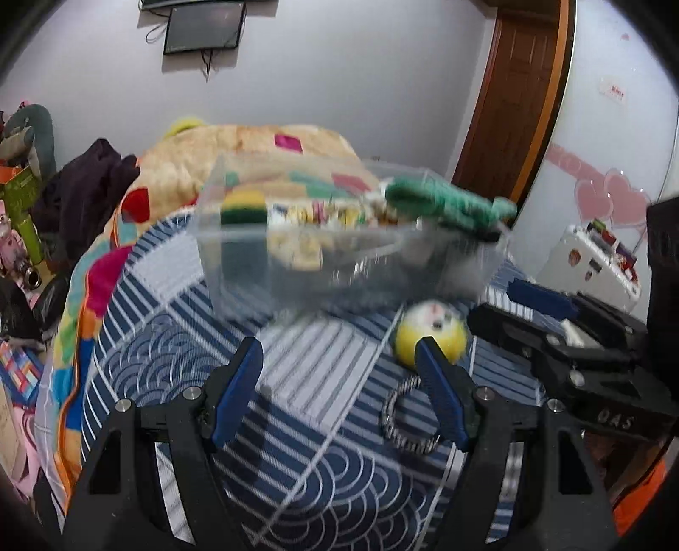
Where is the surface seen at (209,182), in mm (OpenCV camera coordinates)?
(-97, -69, 169)

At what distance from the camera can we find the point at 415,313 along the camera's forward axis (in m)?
0.166

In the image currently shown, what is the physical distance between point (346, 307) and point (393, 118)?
186.9 centimetres

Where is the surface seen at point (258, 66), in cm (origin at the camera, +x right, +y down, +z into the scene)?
(-44.3, -113.2, 103.2)

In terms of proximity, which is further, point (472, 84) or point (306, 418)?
point (472, 84)

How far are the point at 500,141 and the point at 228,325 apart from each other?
2252 mm

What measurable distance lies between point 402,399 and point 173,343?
0.155 metres

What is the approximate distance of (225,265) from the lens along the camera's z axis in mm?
139

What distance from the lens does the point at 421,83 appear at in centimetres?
147.7

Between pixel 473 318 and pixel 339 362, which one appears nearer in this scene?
pixel 473 318

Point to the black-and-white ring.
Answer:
(403, 420)

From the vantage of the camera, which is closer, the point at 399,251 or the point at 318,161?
the point at 399,251

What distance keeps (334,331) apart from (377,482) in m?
0.107

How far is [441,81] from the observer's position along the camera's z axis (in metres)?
1.512

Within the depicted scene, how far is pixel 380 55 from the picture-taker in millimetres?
1233

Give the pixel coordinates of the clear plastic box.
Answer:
(340, 254)

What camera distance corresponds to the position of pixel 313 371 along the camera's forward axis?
0.156m

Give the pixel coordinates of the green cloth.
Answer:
[450,201]

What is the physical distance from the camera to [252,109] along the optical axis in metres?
1.200

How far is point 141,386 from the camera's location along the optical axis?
0.377ft
